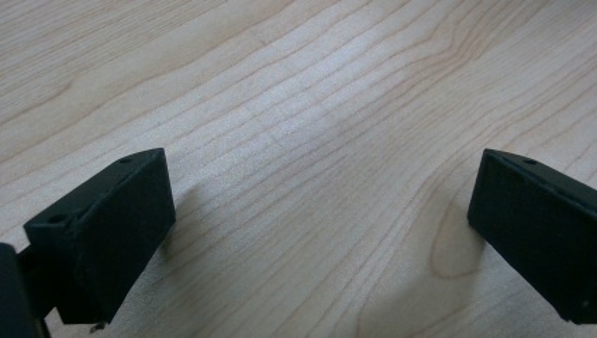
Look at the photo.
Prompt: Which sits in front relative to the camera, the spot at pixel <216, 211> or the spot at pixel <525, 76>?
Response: spot at pixel <216, 211>

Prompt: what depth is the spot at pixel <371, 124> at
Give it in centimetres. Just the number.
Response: 10.8

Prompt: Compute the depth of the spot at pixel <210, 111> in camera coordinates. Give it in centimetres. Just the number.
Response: 10.9

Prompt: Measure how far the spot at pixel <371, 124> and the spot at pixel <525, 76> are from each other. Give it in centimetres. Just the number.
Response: 6.6

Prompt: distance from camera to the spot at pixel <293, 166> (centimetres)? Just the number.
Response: 10.2

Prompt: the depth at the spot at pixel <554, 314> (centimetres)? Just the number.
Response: 8.6

